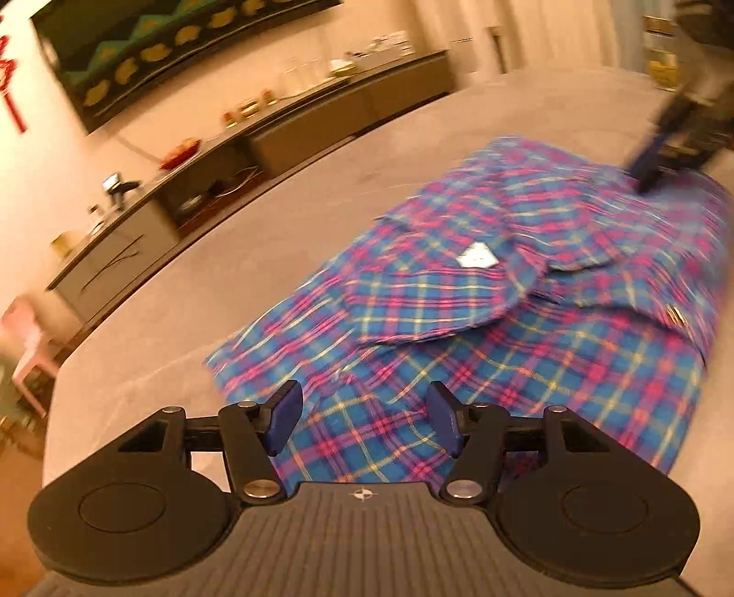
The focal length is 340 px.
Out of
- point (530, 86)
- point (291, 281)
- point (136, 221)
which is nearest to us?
point (291, 281)

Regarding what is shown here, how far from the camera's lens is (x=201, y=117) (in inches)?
51.46

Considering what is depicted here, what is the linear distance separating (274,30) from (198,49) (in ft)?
1.34

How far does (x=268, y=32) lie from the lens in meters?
1.22

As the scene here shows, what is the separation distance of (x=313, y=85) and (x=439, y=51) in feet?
2.20

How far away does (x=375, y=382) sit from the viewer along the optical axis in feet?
0.58

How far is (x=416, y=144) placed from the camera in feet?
1.30

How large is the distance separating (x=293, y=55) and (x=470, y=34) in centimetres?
92.4

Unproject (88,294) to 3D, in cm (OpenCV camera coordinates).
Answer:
(-117.9, -6.7, 112.3)

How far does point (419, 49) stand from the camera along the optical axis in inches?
60.09

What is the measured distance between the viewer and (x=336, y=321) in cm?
21.5

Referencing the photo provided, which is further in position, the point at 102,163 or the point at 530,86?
the point at 102,163

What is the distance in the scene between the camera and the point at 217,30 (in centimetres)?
104.2

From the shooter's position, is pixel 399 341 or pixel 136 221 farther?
pixel 136 221

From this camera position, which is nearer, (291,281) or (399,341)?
(399,341)

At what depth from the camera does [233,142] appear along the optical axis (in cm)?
132.1

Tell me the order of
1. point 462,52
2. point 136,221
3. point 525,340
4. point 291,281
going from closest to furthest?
point 525,340 < point 291,281 < point 136,221 < point 462,52

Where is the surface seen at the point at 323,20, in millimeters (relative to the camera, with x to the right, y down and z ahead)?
(-211, -1489, 1299)

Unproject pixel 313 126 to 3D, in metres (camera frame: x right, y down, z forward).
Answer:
(-0.215, -0.773, 1.294)

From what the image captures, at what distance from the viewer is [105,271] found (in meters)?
1.13

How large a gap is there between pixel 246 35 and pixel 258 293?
1.57 meters

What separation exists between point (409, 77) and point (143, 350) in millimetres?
1628

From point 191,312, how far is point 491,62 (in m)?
1.95
